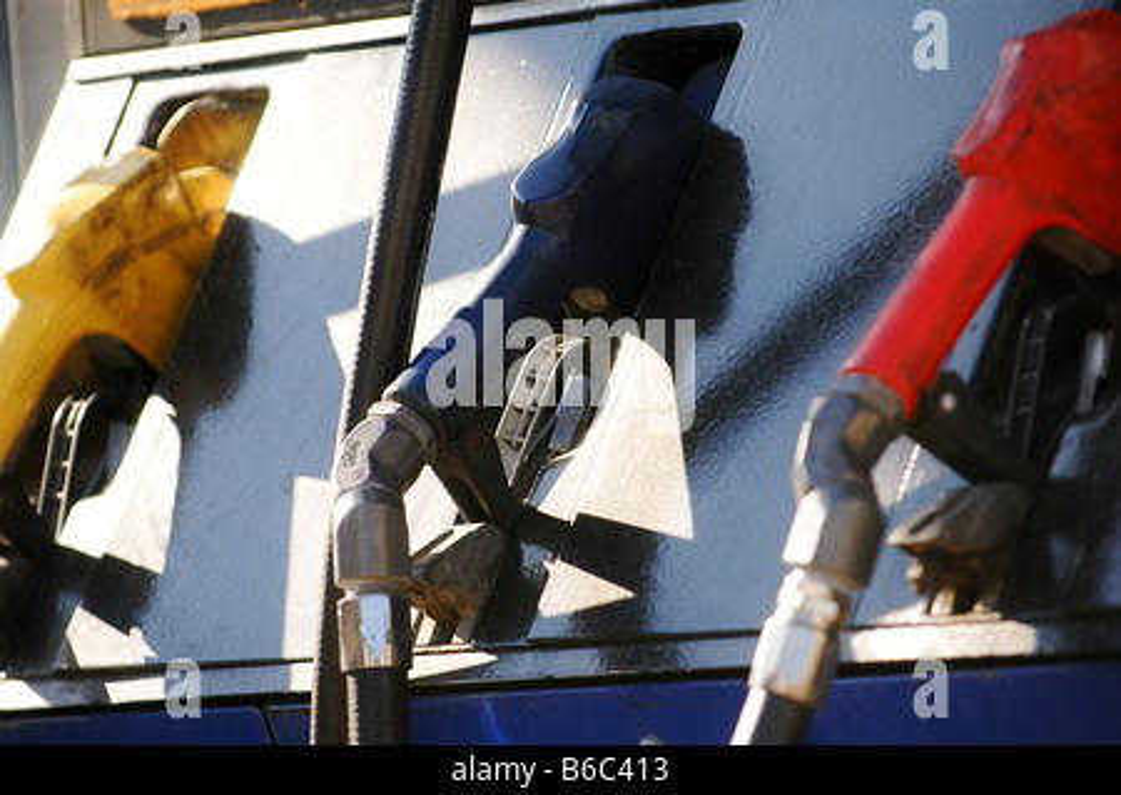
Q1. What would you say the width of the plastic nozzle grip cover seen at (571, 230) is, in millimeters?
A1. 94

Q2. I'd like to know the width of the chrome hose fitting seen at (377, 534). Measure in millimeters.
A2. 38

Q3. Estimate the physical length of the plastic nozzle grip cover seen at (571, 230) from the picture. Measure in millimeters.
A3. 236

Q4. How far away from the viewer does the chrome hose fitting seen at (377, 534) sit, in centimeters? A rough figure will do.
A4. 163

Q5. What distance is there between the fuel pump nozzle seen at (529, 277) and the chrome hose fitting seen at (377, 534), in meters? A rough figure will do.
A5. 0.22

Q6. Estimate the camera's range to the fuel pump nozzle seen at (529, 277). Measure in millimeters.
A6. 1779

